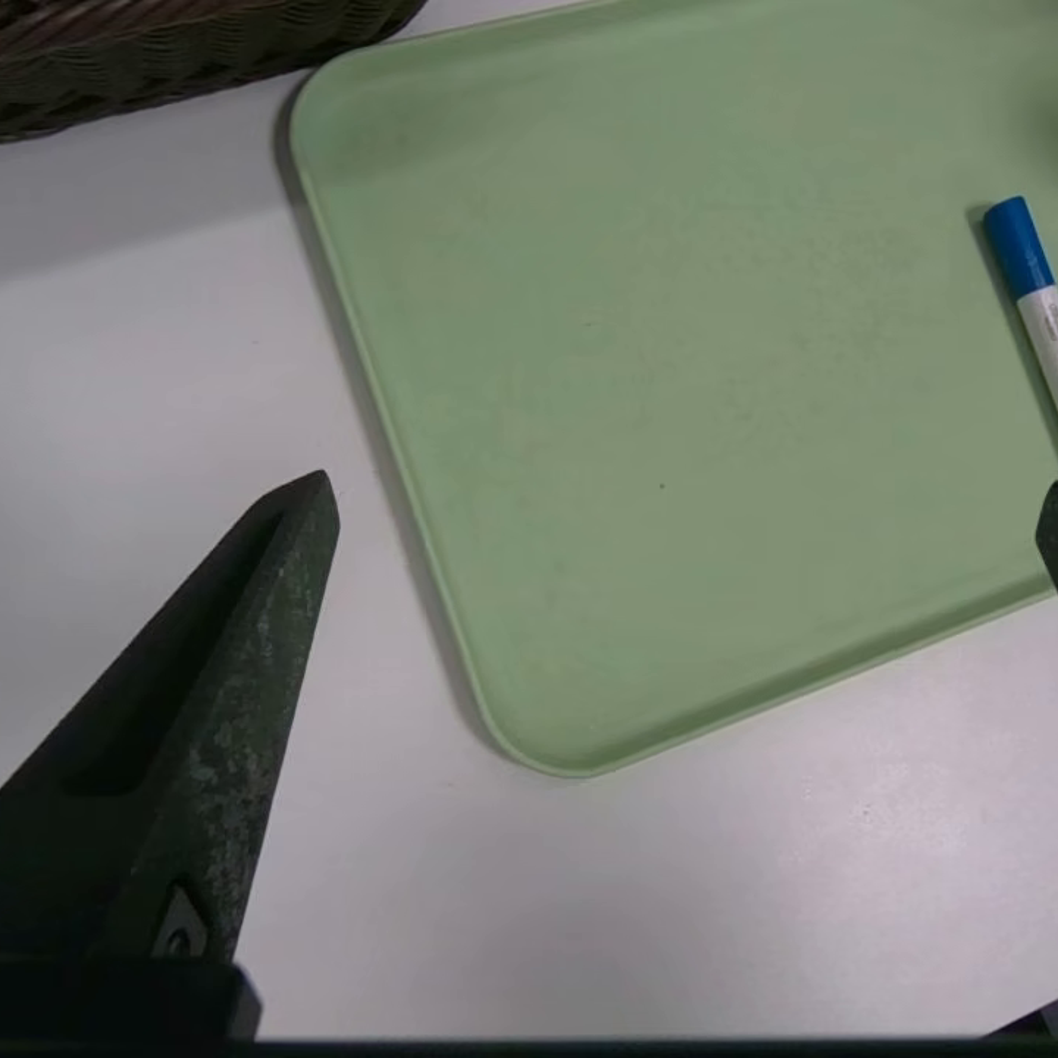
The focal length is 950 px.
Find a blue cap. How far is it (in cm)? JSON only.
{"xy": [1007, 218], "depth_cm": 37.0}
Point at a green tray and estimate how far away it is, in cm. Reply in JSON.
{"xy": [648, 193], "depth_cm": 36.0}
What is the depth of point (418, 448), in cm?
33.3
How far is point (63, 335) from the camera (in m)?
0.319
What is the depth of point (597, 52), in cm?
36.4
